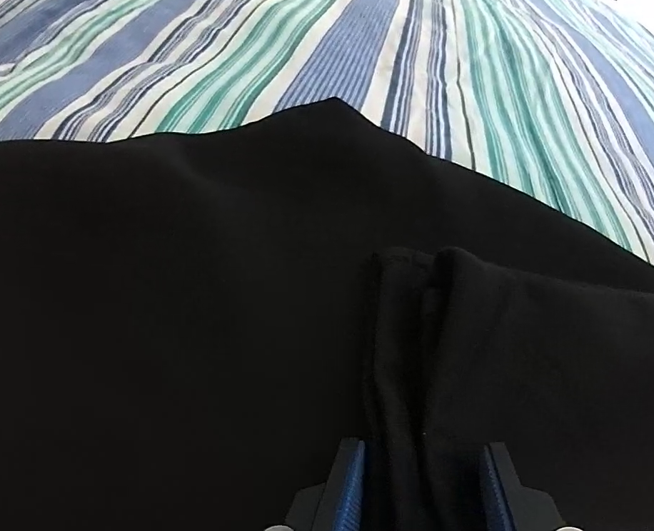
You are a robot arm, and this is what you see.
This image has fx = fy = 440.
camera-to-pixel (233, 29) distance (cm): 34.1
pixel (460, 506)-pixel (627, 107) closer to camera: pixel (460, 506)
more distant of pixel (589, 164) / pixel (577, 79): pixel (577, 79)
